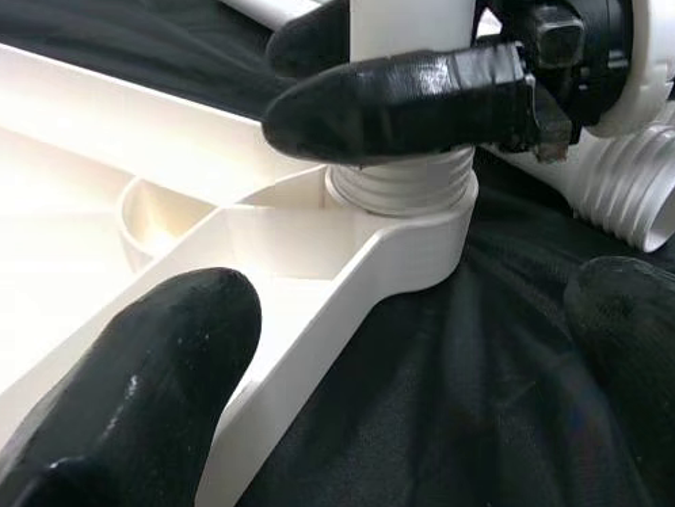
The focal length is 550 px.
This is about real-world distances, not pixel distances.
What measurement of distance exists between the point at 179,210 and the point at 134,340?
12.5cm

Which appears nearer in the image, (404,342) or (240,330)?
(240,330)

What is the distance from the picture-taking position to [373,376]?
0.514 ft

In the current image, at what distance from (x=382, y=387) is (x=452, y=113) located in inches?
3.01

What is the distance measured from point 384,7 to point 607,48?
55 millimetres

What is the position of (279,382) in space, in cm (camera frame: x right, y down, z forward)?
(-1.3, 2.9, 12.7)

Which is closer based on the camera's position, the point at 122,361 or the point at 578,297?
the point at 122,361

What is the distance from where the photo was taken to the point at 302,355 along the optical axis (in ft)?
0.44

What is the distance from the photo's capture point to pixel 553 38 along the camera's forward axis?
122 mm

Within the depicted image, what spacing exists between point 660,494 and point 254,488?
9.0 centimetres

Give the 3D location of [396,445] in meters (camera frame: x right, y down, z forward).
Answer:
(0.015, 0.048, 0.138)

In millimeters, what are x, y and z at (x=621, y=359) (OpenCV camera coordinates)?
(42, 16, 79)

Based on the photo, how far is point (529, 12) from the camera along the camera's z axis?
12.7 cm

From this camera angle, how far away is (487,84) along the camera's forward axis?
122 millimetres

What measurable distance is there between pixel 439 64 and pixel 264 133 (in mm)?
48

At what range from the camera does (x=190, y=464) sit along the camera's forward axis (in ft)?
0.23

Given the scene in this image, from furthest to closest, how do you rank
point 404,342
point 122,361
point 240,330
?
point 404,342 → point 240,330 → point 122,361

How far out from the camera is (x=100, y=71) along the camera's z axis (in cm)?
28.9

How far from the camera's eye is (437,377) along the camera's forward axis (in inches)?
6.14

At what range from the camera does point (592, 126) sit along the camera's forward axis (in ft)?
0.51

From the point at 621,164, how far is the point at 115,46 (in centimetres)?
27.8

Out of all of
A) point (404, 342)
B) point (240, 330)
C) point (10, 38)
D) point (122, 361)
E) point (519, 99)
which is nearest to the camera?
point (122, 361)

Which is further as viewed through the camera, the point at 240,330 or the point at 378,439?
the point at 378,439
